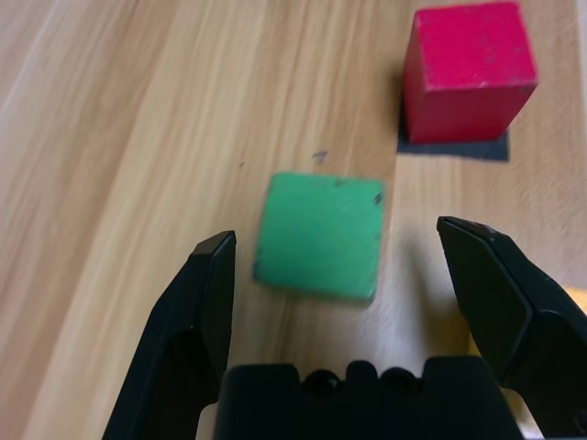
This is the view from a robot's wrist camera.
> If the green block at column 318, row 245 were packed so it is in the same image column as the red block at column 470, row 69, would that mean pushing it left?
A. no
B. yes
A. no
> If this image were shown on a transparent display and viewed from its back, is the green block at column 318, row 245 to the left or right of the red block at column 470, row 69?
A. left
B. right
B. right
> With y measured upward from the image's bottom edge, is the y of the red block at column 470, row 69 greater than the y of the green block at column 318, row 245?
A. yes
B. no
A. yes
